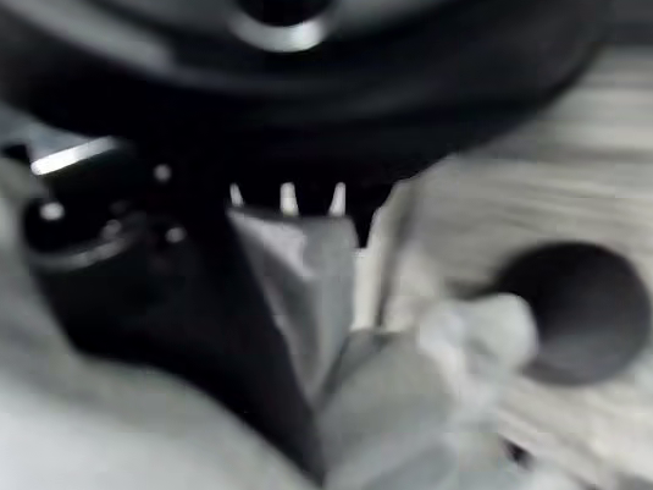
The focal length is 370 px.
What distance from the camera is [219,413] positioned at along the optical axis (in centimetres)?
6.7

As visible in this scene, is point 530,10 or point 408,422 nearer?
point 530,10

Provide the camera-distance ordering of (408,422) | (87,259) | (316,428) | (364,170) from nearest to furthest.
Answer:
(87,259) → (364,170) → (316,428) → (408,422)

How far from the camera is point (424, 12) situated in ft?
0.211

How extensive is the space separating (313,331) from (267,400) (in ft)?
0.092

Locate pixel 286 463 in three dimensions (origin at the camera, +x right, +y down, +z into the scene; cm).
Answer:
(-0.9, 4.7, 7.6)

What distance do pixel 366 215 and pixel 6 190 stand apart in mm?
107

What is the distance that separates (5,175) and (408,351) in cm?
11.8

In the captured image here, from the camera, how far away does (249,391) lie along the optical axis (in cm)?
7.2

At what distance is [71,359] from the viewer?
58 millimetres

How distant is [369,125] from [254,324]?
1.68 inches

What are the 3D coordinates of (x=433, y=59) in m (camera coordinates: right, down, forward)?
(0.018, -0.031, 0.067)

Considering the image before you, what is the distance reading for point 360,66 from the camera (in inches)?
2.58

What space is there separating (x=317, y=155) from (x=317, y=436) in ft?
0.235

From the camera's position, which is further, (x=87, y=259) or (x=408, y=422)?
(x=408, y=422)

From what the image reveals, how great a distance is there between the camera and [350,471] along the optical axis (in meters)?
0.104

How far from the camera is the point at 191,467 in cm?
5.8

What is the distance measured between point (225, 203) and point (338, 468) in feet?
0.263

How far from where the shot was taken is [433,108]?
0.070m

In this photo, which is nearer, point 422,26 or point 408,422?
point 422,26

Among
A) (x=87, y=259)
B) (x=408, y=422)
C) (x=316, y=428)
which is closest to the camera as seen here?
(x=87, y=259)

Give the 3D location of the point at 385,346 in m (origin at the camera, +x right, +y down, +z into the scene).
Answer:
(0.019, 0.033, 0.119)

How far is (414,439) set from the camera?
0.123m
